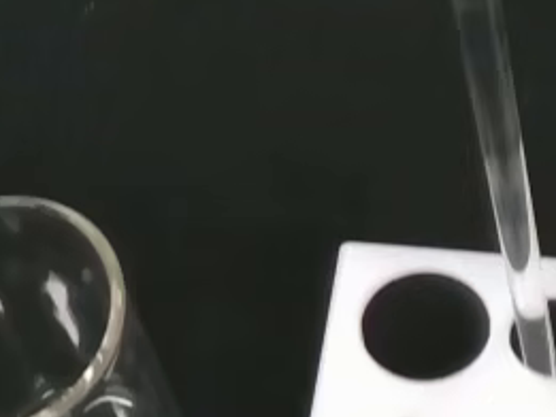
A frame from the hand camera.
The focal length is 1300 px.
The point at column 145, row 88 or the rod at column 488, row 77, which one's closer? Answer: The rod at column 488, row 77
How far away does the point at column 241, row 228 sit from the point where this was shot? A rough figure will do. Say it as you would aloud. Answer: Forty-three centimetres
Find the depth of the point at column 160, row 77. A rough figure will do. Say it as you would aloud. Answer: Forty-seven centimetres
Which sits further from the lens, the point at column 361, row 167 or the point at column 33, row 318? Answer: The point at column 361, row 167
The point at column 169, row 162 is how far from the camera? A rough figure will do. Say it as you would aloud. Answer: Forty-five centimetres
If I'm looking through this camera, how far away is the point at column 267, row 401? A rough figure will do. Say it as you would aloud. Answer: Thirty-nine centimetres
